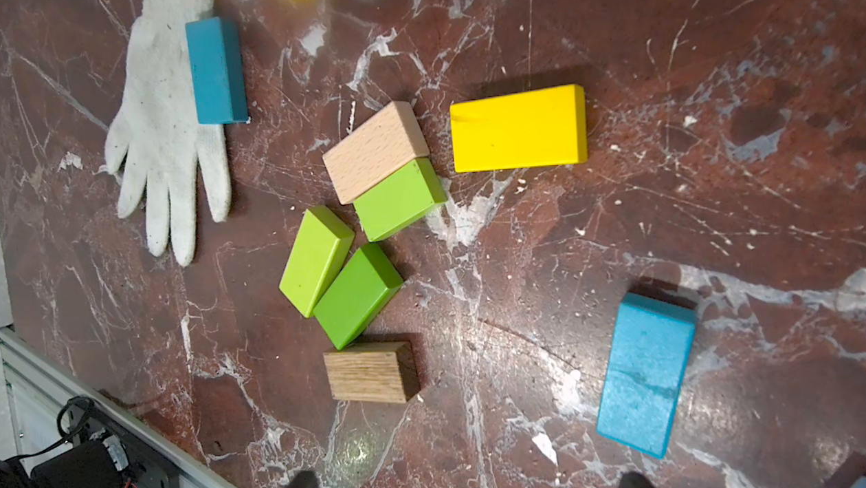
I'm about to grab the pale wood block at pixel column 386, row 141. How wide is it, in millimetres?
30 mm.
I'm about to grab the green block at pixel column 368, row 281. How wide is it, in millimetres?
32 mm.
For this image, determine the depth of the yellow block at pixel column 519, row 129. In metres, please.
0.204 m.
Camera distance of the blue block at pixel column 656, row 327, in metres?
0.188 m.
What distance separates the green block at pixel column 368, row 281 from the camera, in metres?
0.262 m.
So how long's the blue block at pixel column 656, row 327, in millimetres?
62 mm.
